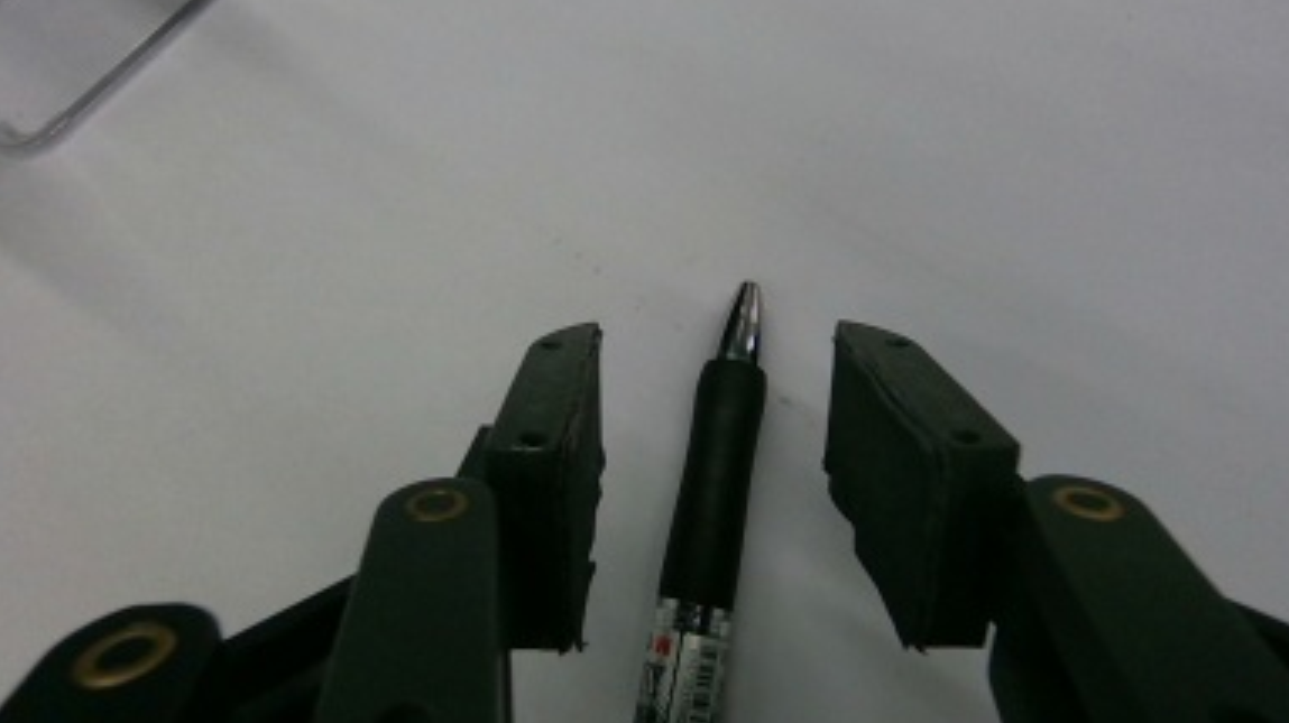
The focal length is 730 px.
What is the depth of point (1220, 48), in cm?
15.0
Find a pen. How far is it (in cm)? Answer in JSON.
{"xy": [684, 674], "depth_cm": 10.8}
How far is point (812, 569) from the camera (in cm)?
11.7
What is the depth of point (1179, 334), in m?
0.129
